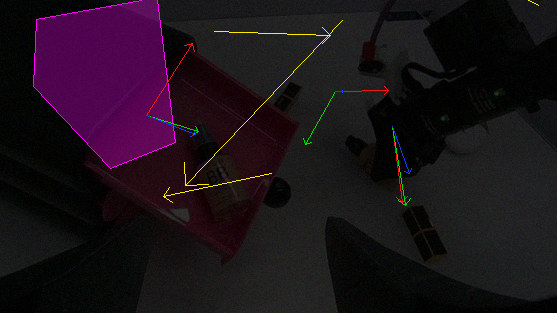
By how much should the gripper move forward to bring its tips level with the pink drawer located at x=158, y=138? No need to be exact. 7 inches
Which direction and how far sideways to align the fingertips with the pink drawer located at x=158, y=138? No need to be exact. Left by 3 inches
